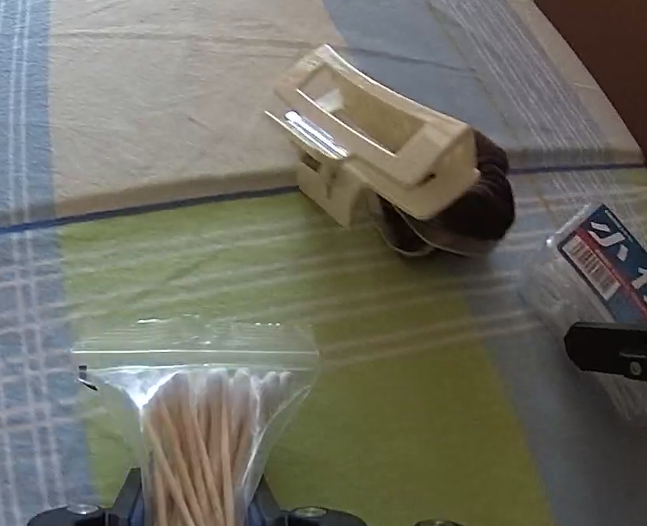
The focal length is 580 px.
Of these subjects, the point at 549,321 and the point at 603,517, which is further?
the point at 549,321

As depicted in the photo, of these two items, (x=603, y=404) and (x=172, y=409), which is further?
(x=603, y=404)

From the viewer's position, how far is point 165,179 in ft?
0.713

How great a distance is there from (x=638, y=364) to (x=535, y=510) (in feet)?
0.205

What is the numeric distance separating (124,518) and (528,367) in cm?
16.6

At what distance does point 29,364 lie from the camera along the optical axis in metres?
0.168

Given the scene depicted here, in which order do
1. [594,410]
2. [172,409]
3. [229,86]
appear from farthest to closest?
[229,86], [594,410], [172,409]

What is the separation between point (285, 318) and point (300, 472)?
53mm

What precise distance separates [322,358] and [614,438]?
0.421 ft

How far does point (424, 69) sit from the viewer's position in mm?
293

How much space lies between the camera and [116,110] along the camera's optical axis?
0.754 feet

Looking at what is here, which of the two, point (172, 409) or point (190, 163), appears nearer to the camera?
point (172, 409)

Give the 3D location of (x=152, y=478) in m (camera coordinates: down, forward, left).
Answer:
(0.051, 0.126, 0.039)

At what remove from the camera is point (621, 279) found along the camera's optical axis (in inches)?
8.35

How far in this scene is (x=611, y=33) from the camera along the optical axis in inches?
12.55

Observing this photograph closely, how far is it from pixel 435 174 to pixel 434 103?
4.03 inches

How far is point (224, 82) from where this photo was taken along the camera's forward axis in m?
0.252

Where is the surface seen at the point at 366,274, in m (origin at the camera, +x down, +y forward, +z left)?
(0.004, 0.219, -0.016)

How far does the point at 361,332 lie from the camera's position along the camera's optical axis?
0.674ft

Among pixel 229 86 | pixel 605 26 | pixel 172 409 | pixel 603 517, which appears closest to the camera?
pixel 172 409

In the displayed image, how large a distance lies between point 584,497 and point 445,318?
0.088 metres

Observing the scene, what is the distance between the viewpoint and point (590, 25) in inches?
13.18

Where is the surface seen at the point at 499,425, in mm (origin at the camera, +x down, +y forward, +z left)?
(56, 200, -66)
